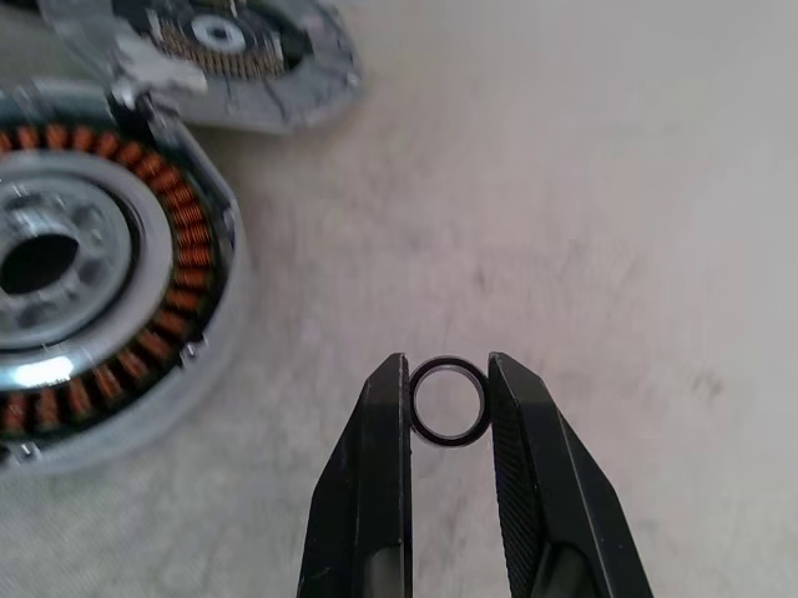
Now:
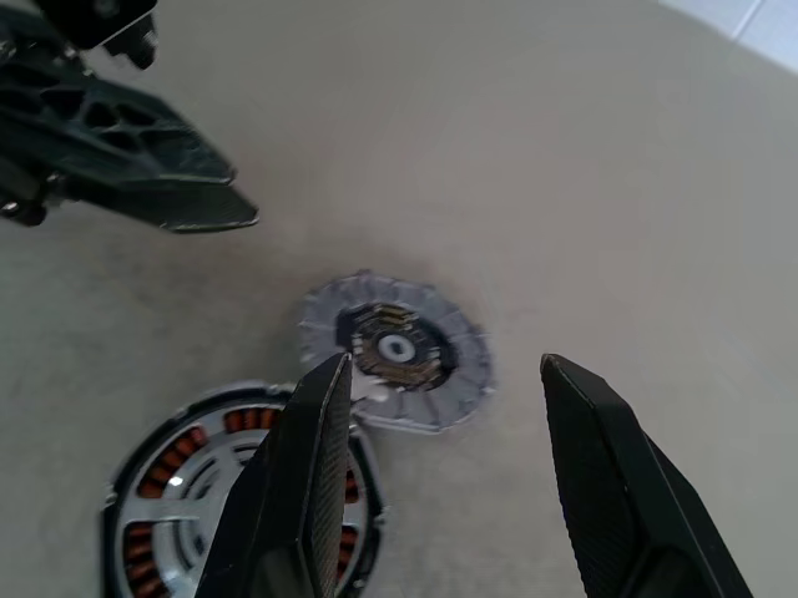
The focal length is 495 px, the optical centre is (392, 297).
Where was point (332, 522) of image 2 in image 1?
on the gripper
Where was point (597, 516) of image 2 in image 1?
on the gripper
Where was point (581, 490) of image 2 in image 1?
on the gripper
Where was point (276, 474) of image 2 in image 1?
on the gripper
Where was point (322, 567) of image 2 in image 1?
on the gripper
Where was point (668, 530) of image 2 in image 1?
on the gripper
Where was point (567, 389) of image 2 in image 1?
on the gripper
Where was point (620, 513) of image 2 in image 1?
on the gripper
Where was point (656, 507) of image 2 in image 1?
on the gripper
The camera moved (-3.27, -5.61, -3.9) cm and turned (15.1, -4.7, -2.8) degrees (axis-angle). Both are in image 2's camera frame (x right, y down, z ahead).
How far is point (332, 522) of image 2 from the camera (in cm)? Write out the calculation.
Match in image 1: it moves with the camera, so can't triangulate
Depth: about 7.5 cm
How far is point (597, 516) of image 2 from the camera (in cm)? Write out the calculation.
Match in image 1: it moves with the camera, so can't triangulate
Depth: about 7.2 cm
